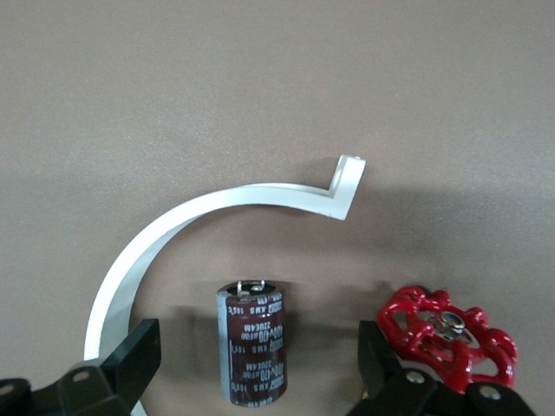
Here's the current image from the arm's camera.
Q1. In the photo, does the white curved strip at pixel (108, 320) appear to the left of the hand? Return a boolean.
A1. true

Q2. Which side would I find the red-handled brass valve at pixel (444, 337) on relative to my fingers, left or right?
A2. right

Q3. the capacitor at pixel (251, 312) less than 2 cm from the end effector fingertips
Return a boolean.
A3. false

